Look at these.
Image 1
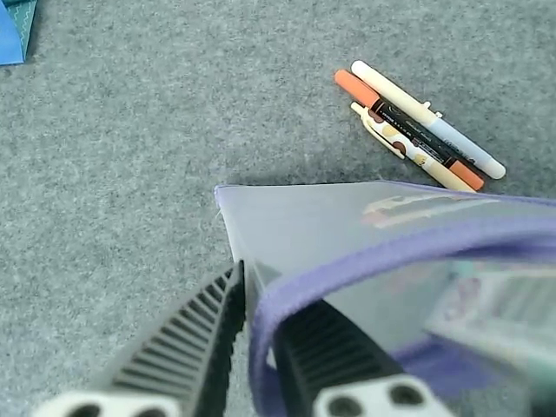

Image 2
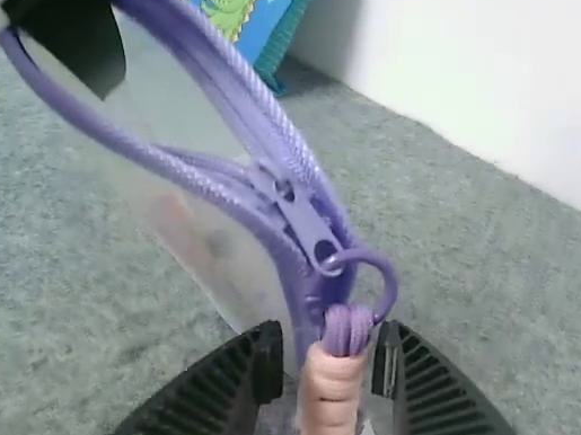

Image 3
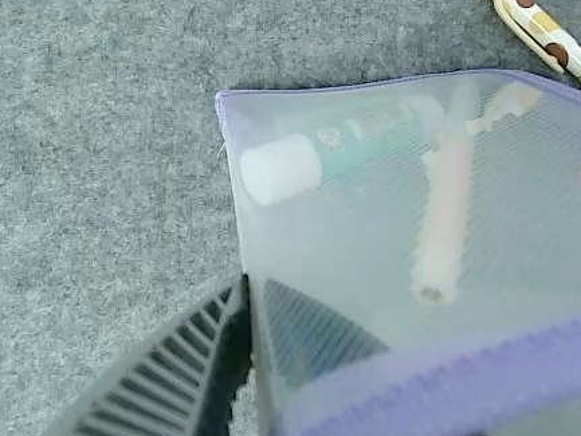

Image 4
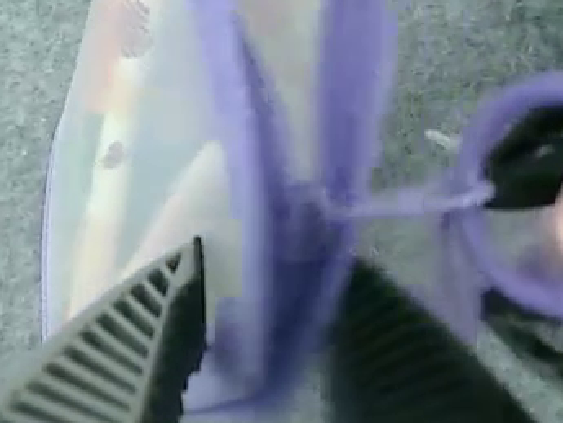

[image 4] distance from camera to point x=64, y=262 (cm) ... 29
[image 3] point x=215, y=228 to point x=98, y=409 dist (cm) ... 18
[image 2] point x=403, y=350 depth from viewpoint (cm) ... 12
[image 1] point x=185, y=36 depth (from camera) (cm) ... 34
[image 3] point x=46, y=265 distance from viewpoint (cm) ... 27
